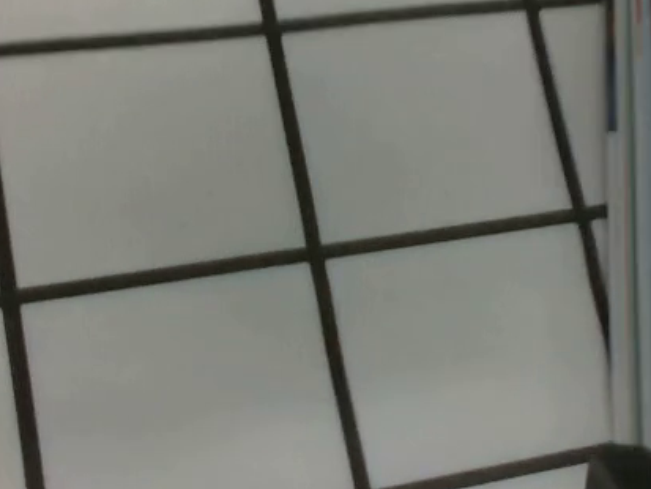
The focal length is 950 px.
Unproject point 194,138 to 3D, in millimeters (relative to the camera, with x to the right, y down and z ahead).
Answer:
(-28, -23, 205)

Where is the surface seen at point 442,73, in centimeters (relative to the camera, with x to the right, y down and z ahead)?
(2.7, -4.0, 22.3)

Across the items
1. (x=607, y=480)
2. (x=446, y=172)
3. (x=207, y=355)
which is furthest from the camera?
(x=446, y=172)

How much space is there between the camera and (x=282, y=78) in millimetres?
214

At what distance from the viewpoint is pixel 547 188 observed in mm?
223

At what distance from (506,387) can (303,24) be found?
93 millimetres

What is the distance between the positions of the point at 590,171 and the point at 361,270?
62mm

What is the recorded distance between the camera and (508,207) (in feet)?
0.719

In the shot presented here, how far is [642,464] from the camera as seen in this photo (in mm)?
105

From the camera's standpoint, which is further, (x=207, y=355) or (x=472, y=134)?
(x=472, y=134)

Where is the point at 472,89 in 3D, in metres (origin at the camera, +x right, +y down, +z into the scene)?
(0.034, -0.036, 0.224)

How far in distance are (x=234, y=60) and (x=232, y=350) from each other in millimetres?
65

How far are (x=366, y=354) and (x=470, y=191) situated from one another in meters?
0.045

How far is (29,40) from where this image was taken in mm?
202

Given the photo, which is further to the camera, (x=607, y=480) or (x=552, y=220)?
(x=552, y=220)

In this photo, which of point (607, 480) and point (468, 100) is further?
point (468, 100)

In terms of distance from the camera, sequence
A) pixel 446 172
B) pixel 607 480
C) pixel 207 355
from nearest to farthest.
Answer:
pixel 607 480
pixel 207 355
pixel 446 172

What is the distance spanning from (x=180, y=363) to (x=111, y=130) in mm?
52

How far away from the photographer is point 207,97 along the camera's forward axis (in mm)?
208

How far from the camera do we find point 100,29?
20.6 centimetres

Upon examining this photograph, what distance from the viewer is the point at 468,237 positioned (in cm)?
21.5

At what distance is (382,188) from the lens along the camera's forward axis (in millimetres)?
212

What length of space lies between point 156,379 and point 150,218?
34 millimetres
